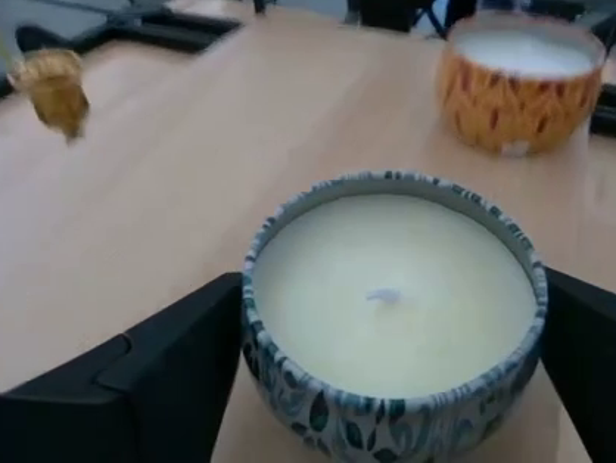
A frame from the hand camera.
the gold cup at <46, 72> max extent (cm):
4.3
the big white candle at <397, 303> distance from lens (cm):
10.1
the small orange-patterned bowl width estimate (cm):
6.1
